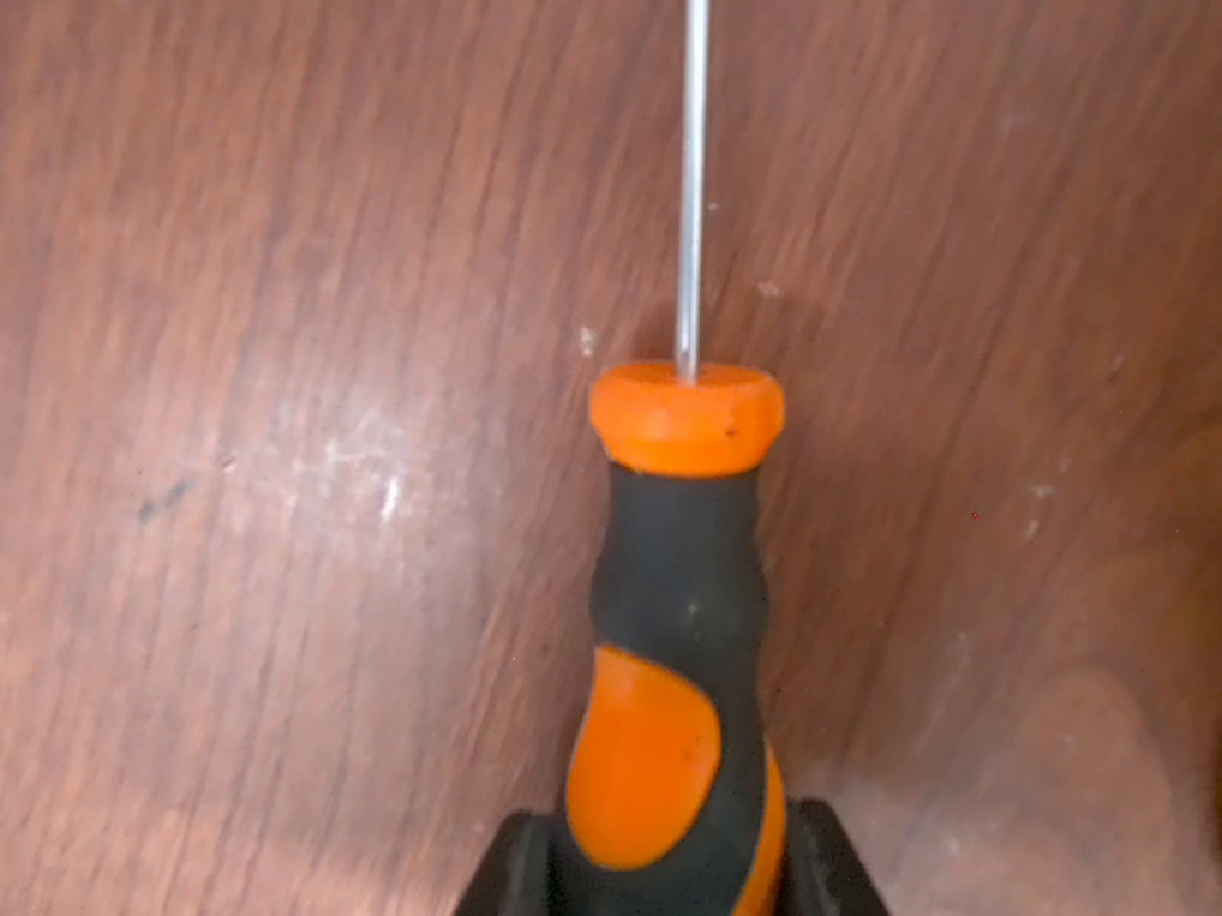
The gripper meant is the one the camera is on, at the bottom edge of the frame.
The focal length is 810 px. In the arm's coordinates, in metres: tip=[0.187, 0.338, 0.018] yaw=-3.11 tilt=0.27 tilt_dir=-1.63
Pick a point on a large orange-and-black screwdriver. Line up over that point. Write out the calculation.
Large orange-and-black screwdriver: at (665, 852)
Where the gripper would land: (678, 860)
Error right in the picture ≈ -0.002 m
Error up in the picture ≈ 0.014 m
Picture right, in the arm's axes = (cos(yaw), sin(yaw)) = (cos(-3.11), sin(-3.11)) = (-1.000, -0.032)
Picture up, in the arm's axes = (-sin(yaw), cos(yaw)) = (0.032, -1.000)
Move = error right * picture right + error up * picture up = -0.002 * (-1.000, -0.032) + 0.014 * (0.032, -1.000) = (0.002, -0.014) m
Goal = tip + move = (0.187, 0.338) + (0.002, -0.014) = (0.189, 0.324) m
Length of the move = sqrt(0.002^2 + (-0.014)^2) = 0.014 m
Lined up to begin with (within 0.02 m)? 0.014 < 0.02, so yes
